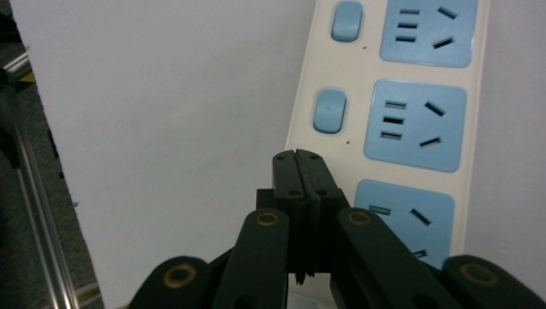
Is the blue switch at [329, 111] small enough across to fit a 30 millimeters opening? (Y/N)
Y

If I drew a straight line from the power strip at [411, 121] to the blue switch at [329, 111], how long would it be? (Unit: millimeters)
32 millimeters

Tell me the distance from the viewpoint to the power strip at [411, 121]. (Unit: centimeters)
10.8 centimeters

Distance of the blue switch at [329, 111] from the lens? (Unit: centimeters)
11.4 centimeters

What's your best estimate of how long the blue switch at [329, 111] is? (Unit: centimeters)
1.8 centimeters

